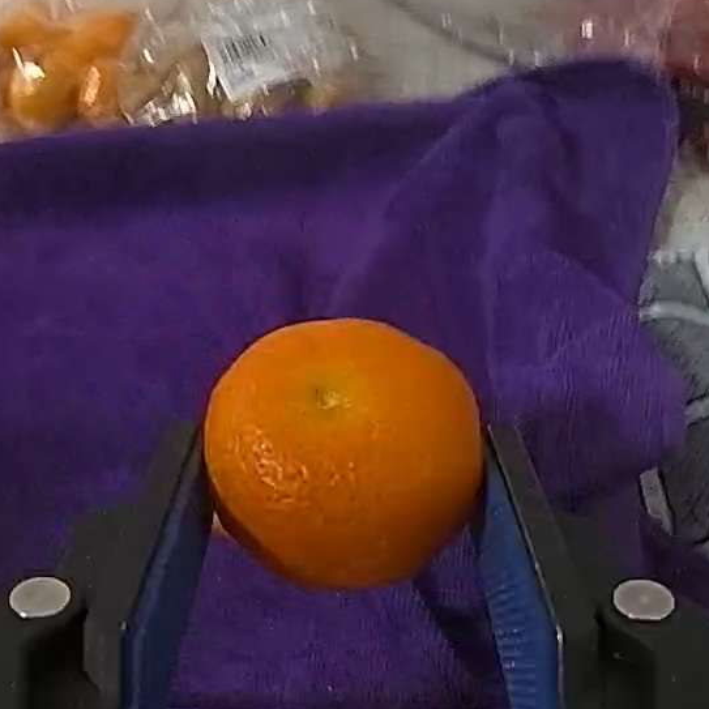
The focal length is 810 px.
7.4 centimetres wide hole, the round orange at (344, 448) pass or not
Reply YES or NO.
YES.
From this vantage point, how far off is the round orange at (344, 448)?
10.1 centimetres.
